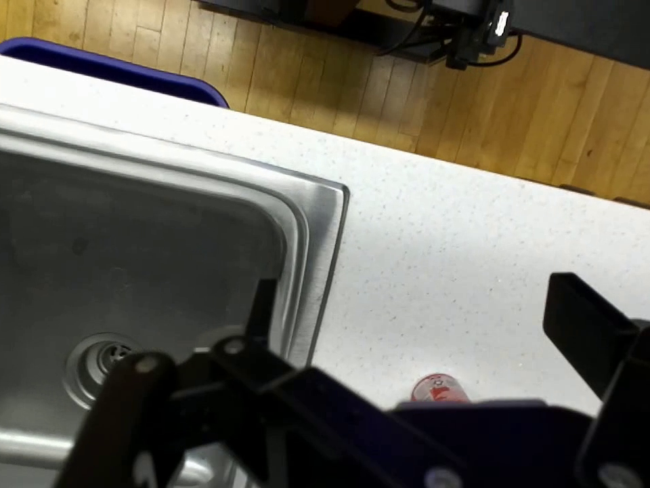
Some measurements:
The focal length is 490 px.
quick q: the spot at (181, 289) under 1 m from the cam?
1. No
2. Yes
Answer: 2. Yes
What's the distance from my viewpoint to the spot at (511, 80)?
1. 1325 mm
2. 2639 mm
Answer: 1. 1325 mm
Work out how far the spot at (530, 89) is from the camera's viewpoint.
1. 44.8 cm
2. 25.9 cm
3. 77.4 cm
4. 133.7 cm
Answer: 4. 133.7 cm
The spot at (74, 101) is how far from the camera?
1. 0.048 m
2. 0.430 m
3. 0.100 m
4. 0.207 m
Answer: 2. 0.430 m
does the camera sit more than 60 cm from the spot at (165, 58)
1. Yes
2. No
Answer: 1. Yes
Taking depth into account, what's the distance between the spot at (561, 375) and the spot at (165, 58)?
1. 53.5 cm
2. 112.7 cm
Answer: 2. 112.7 cm
